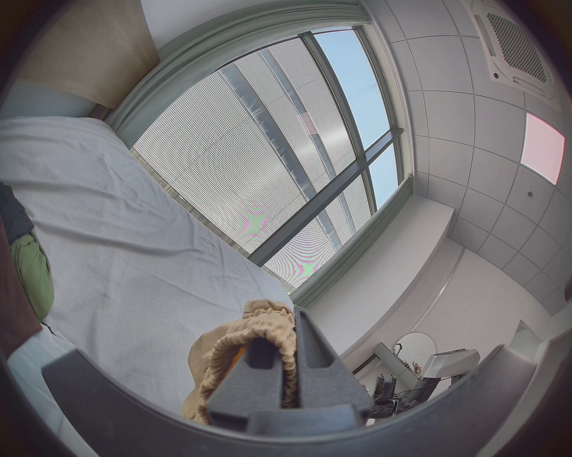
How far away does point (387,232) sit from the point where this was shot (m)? 2.08 m
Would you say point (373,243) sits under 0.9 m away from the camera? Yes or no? No
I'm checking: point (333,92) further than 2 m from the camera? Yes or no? No
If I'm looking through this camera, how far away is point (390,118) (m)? 1.60 m
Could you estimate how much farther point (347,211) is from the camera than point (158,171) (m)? 0.98 m
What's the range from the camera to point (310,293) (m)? 1.82 m
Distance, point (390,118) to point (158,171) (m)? 2.69 m
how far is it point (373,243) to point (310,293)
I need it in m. 1.17 m
